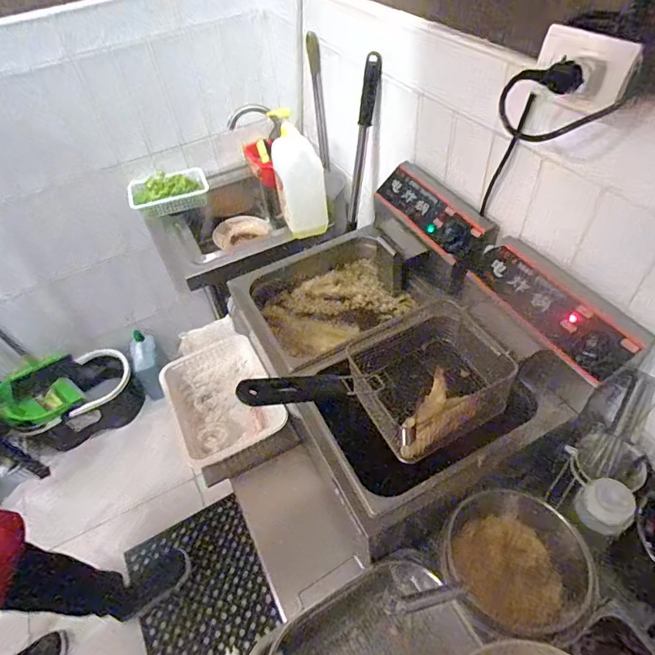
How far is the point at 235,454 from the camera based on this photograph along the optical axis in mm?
845

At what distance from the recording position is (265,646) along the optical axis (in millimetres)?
615

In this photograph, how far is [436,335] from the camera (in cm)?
80.3

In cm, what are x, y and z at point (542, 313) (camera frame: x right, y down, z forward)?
(32.5, -2.1, 67.3)

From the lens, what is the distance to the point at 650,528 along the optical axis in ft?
1.927

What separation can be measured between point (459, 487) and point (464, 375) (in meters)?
0.191

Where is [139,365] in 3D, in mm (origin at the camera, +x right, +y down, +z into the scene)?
(-854, 171, 2018)

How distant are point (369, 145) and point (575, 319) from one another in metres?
0.630

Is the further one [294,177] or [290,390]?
[294,177]

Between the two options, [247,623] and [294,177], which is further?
[294,177]

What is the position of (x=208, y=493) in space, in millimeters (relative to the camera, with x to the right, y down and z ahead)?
(-483, 674, 1809)

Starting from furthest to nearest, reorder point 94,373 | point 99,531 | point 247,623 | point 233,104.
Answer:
point 94,373
point 99,531
point 233,104
point 247,623

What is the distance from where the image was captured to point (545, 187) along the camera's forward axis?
68.3cm

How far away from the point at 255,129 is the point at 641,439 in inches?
51.74

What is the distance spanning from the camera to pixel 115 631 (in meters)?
1.443

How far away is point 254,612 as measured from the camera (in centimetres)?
58.8

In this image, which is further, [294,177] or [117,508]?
[117,508]

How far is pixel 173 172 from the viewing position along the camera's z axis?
1.462 meters

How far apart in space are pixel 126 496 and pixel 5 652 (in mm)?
596

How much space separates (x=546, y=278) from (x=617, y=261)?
0.093m

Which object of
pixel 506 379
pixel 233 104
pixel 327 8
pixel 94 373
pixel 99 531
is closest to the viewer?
pixel 506 379

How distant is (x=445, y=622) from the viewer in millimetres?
646

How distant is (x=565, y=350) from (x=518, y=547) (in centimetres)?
30.0
